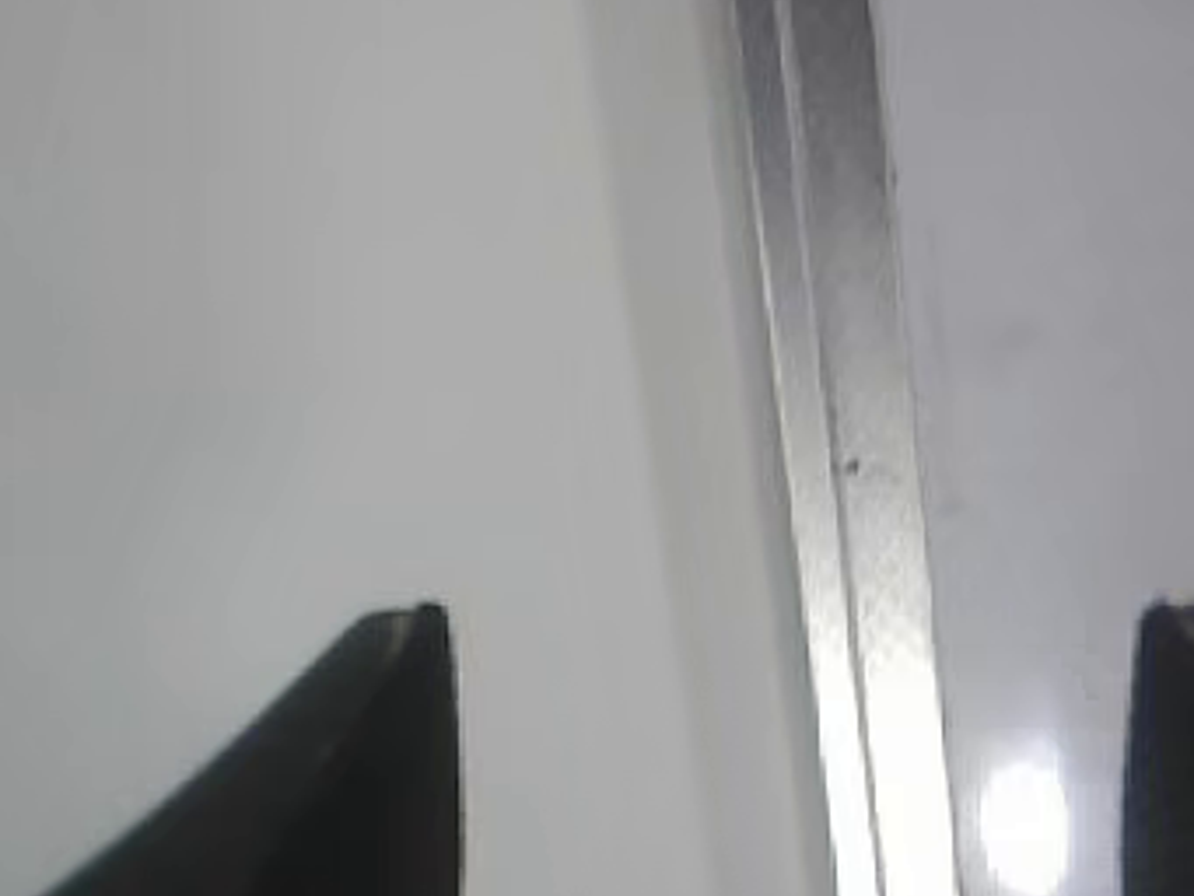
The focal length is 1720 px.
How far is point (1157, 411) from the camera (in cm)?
23.2
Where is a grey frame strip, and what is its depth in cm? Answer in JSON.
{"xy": [877, 572], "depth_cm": 23.6}
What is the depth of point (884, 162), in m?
0.218
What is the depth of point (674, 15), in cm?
20.9
